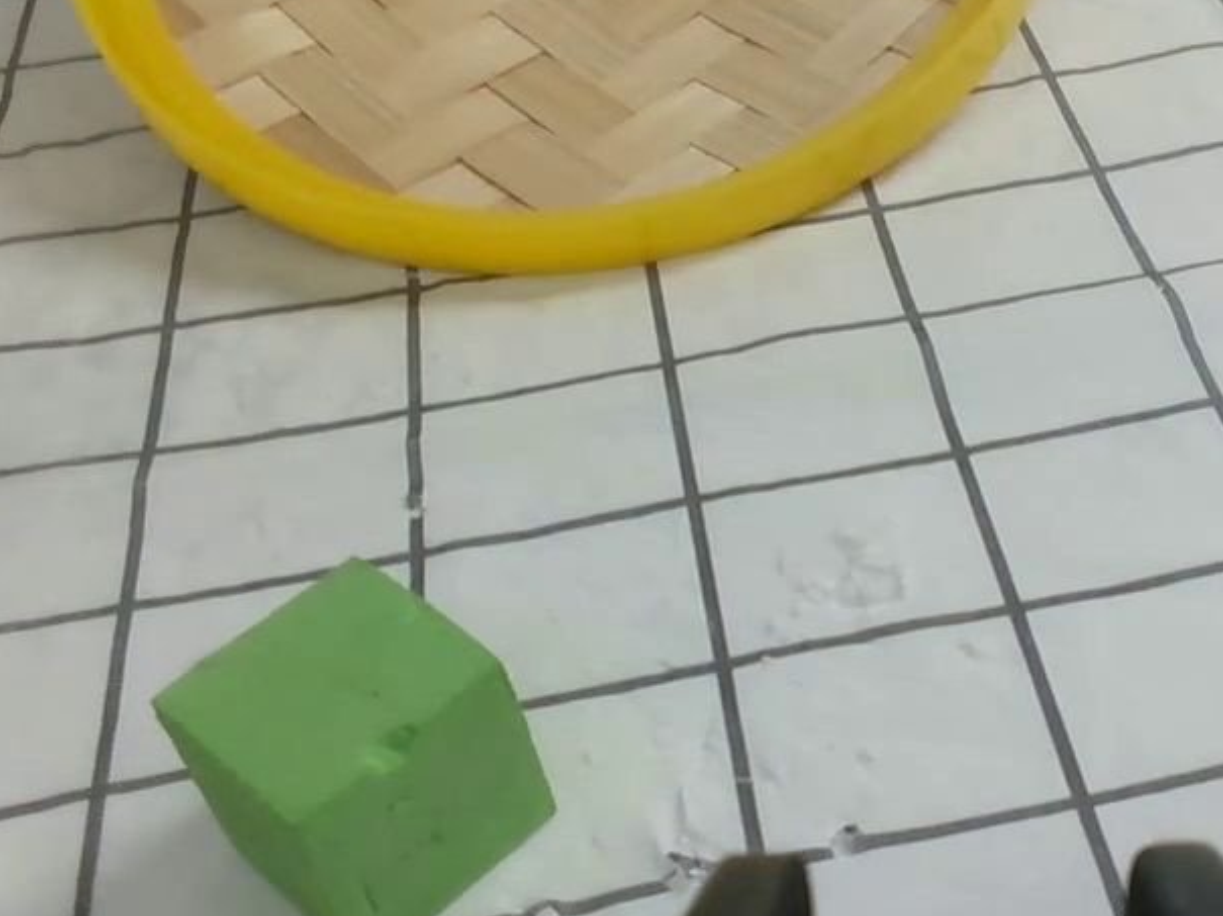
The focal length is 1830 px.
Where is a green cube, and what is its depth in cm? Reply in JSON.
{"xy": [342, 724], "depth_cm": 22.9}
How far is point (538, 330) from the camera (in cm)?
34.7
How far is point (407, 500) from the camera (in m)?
0.315
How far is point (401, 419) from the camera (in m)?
0.331
